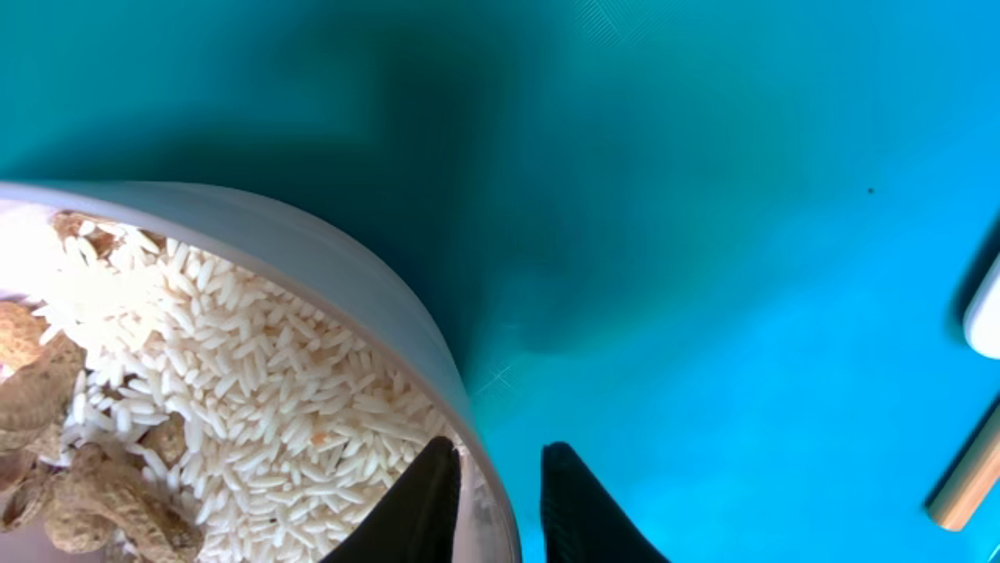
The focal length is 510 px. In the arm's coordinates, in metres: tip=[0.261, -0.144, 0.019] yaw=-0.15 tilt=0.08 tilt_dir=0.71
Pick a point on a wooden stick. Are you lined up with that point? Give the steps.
Wooden stick: at (971, 482)
Going straight down, the gripper lands at: (491, 382)
Error right in the picture ≈ 0.130 m
Error up in the picture ≈ -0.033 m
Picture right, in the arm's axes = (cos(yaw), sin(yaw)) = (cos(-0.15), sin(-0.15)) = (0.989, -0.149)
Picture up, in the arm's axes = (-sin(yaw), cos(yaw)) = (0.149, 0.989)
Move = error right × picture right + error up × picture up = 0.130 × (0.989, -0.149) + (-0.033) × (0.149, 0.989) = (0.124, -0.052) m
New position = tip + move = (0.261, -0.144) + (0.124, -0.052) = (0.385, -0.196) m
Length of the move = √(0.124² + (-0.052)²) = 0.134 m
Lined up (within 0.02 m)? 0.134 ≥ 0.02, so no
